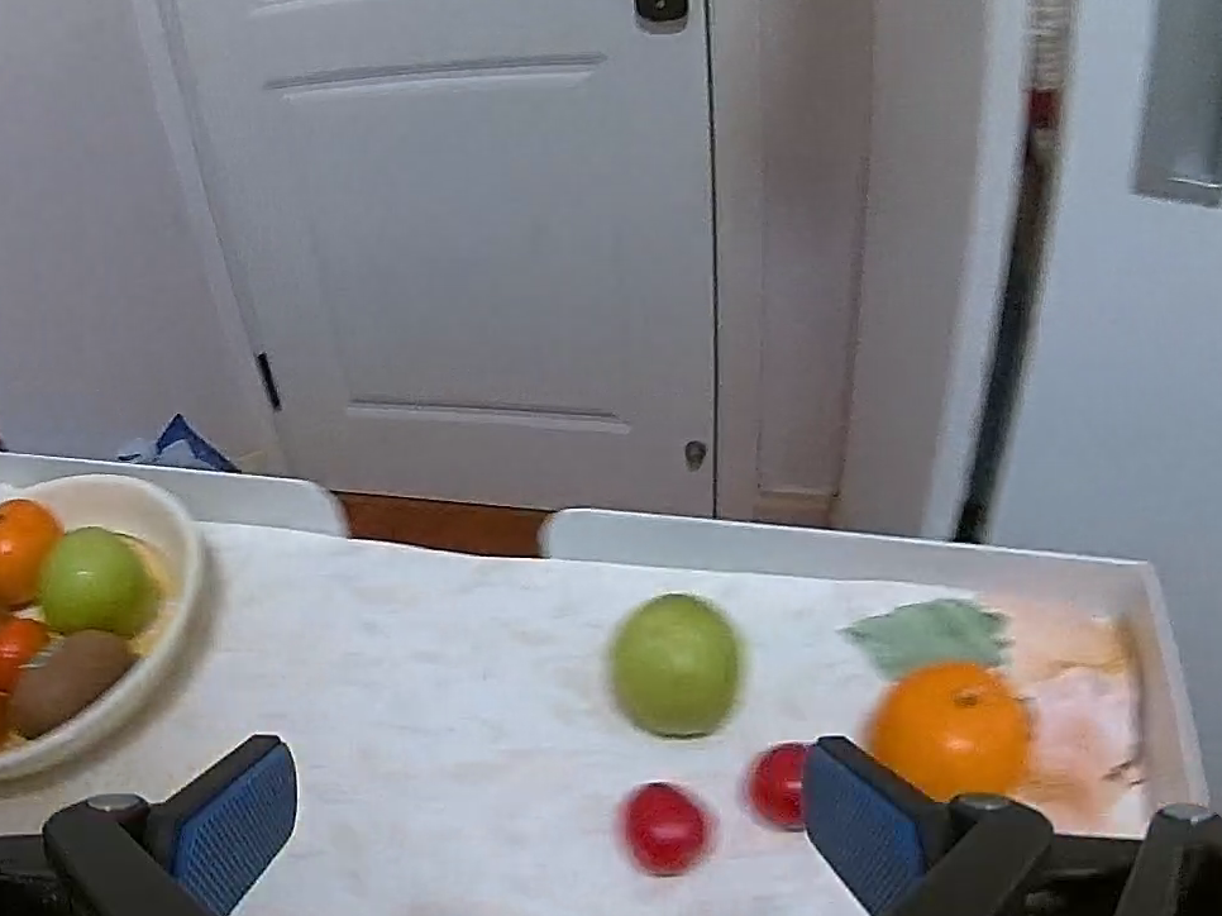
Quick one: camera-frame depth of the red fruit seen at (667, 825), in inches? 12.0
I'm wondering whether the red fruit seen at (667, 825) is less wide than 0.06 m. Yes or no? yes
